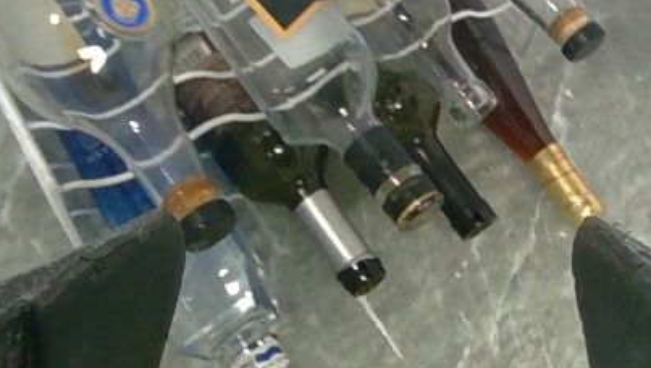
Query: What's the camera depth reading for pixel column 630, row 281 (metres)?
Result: Approximately 0.109 metres
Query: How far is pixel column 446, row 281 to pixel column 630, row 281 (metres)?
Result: Approximately 0.393 metres
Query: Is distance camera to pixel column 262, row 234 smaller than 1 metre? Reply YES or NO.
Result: YES
